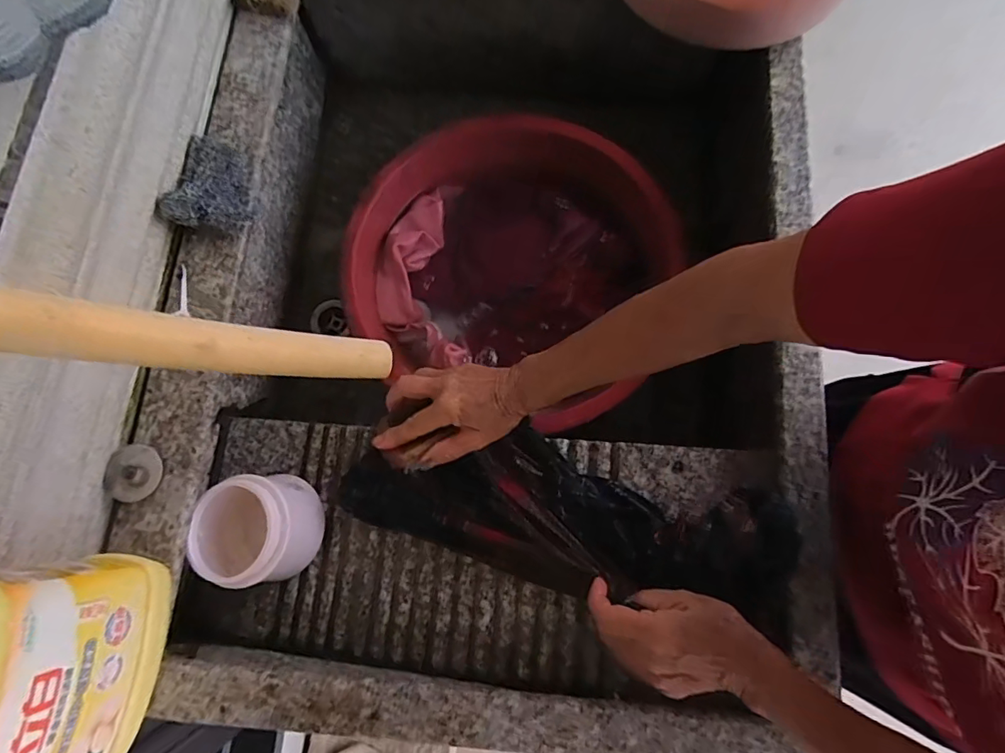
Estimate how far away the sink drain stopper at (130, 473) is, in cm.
42.0
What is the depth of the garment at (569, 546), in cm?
45.2
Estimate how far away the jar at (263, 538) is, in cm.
45.7
